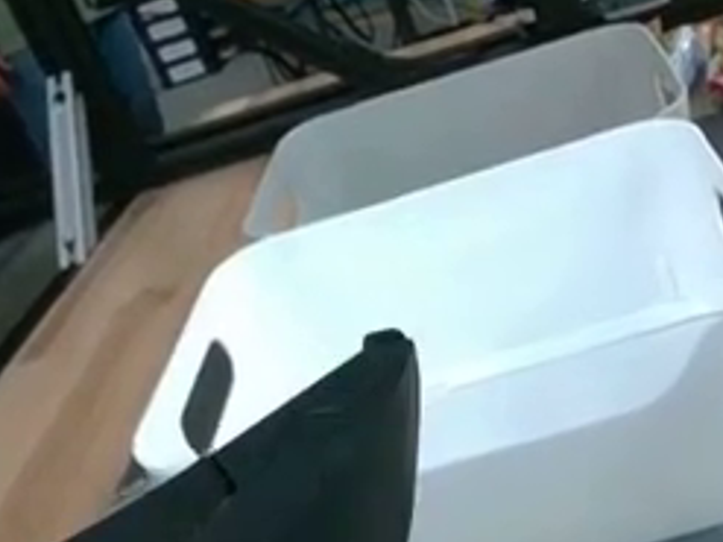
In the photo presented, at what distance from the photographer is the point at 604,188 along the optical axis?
1.192 ft

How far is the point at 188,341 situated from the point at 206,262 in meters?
0.267

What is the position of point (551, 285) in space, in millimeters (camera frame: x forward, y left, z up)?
(388, -79, -6)

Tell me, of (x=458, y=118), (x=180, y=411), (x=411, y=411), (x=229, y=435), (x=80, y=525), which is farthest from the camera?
(x=458, y=118)

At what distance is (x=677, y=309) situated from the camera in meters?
0.376

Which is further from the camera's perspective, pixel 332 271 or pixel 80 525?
pixel 80 525

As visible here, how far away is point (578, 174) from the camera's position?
363mm

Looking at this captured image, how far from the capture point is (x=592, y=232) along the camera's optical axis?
1.226 ft

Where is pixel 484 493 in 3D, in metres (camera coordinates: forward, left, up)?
(0.269, -0.035, -0.062)

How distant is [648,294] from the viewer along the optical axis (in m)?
0.384

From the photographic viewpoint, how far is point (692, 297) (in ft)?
1.215

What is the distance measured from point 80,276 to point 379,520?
62.4 centimetres

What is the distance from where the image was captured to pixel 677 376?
9.57 inches

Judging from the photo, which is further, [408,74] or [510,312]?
[408,74]

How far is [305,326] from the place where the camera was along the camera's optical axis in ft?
1.317

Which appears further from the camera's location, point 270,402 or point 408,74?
point 408,74

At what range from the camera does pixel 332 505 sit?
7.4cm

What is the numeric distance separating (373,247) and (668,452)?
0.530 feet

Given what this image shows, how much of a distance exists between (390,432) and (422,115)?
1.398 ft

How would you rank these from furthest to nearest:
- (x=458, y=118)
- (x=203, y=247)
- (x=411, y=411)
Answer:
(x=203, y=247)
(x=458, y=118)
(x=411, y=411)

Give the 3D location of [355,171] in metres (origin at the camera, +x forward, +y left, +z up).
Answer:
(0.518, 0.001, 0.053)

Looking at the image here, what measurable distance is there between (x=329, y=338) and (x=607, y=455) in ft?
0.549

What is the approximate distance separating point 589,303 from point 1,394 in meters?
0.341
